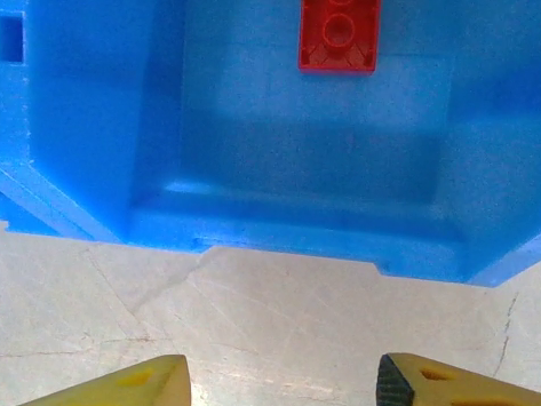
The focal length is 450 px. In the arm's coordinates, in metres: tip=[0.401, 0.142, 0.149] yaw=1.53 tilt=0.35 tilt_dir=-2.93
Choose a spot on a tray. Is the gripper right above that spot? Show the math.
Tray: pixel (88, 105)
Where the gripper would land: (307, 248)
Offset right in the picture ~ -0.064 m
Offset up in the picture ~ 0.062 m
Picture right, in the arm's axes = (cos(yaw), sin(yaw)) = (cos(1.53), sin(1.53)) = (0.041, 0.999)
Picture up, in the arm's axes = (-sin(yaw), cos(yaw)) = (-0.999, 0.041)
Move = offset right * picture right + offset up * picture up = -0.064 * (0.041, 0.999) + 0.062 * (-0.999, 0.041) = (-0.065, -0.061) m
Goal = tip + move = (0.401, 0.142) + (-0.065, -0.061) = (0.336, 0.081) m
Distance to move = sqrt((-0.065)**2 + (-0.061)**2) = 0.089 m
Lined up (within 0.02 m)? 0.089 >= 0.02, so no
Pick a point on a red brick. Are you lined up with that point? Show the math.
Red brick: pixel (342, 0)
Where the gripper would land: (307, 248)
Offset right in the picture ~ 0.017 m
Offset up in the picture ~ 0.109 m
Picture right, in the arm's axes = (cos(yaw), sin(yaw)) = (cos(1.53), sin(1.53)) = (0.041, 0.999)
Picture up, in the arm's axes = (-sin(yaw), cos(yaw)) = (-0.999, 0.041)
Move = offset right * picture right + offset up * picture up = 0.017 * (0.041, 0.999) + 0.109 * (-0.999, 0.041) = (-0.108, 0.021) m
Goal = tip + move = (0.401, 0.142) + (-0.108, 0.021) = (0.293, 0.163) m
Distance to move = sqrt((-0.108)**2 + 0.021**2) = 0.110 m
Lined up (within 0.02 m)? 0.110 >= 0.02, so no
